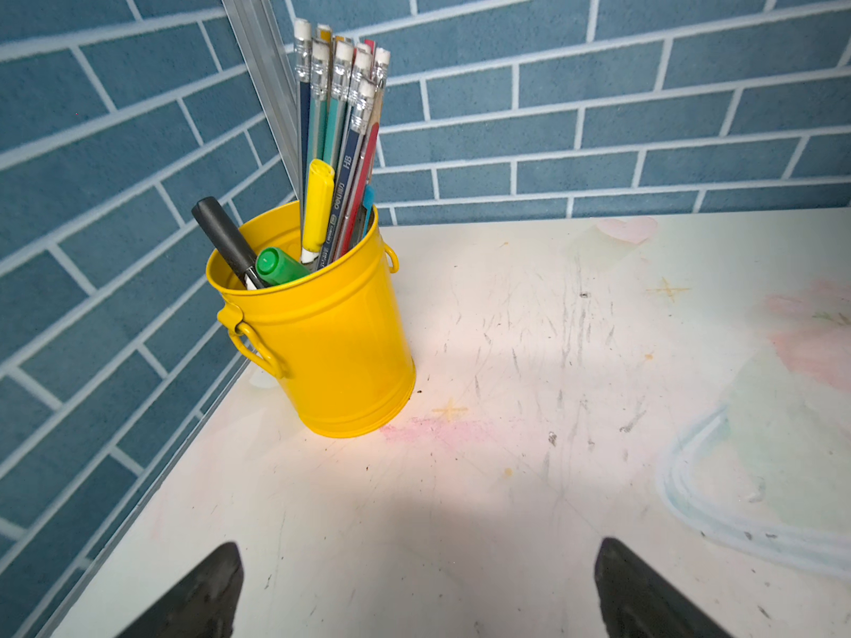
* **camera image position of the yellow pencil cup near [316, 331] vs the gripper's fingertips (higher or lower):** higher
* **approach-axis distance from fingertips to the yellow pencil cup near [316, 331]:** 10.6 cm
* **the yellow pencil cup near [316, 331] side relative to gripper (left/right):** left
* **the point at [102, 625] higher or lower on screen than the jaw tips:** lower
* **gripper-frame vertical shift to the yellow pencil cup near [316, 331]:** 0.8 cm up
